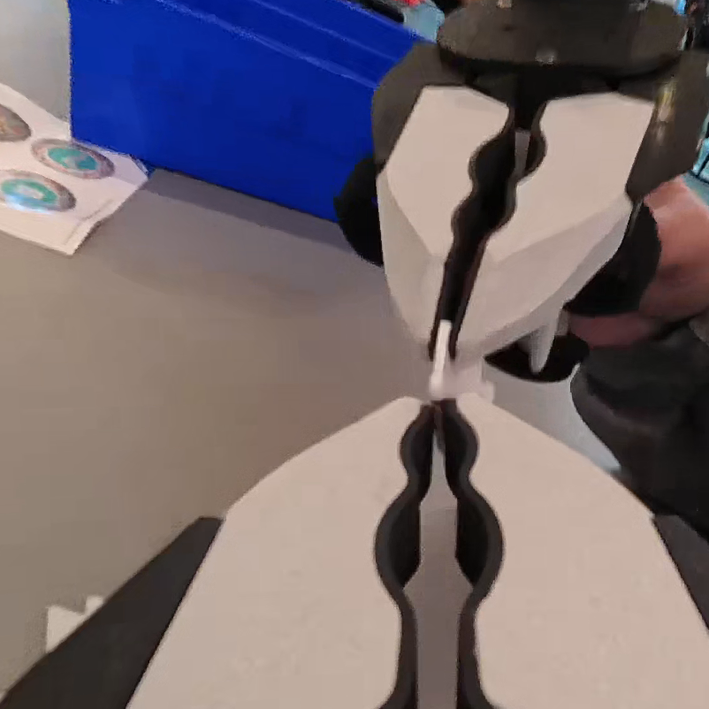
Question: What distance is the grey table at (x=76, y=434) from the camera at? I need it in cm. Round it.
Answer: 30

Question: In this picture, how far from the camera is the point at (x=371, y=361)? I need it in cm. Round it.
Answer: 42

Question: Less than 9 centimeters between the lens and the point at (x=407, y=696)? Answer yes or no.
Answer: Yes.

